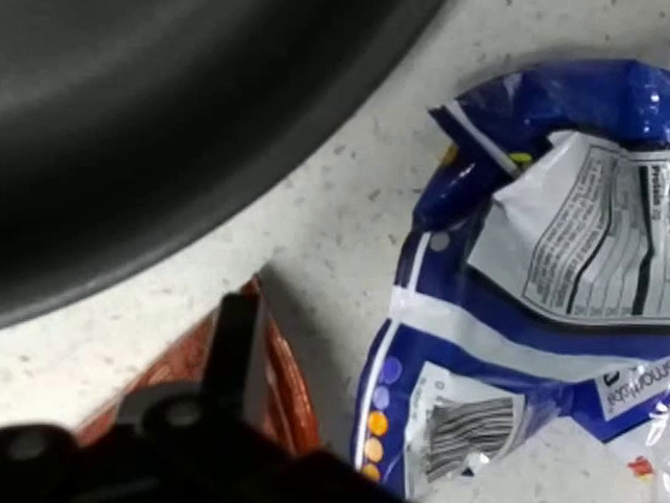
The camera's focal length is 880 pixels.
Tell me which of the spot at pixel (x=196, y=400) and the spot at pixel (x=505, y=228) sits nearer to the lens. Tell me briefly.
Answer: The spot at pixel (x=196, y=400), by the look of it.
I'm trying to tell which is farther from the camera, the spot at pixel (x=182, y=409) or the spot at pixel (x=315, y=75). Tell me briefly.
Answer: The spot at pixel (x=315, y=75) lies farther out.
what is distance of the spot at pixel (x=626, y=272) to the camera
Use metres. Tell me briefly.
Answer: 0.208 m from the camera.
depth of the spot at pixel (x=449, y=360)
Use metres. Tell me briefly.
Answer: 0.196 m.
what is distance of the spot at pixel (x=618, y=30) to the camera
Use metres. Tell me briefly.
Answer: It's about 0.229 m away.
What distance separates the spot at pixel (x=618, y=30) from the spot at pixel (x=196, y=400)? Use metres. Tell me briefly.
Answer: Around 0.166 m, point to point.
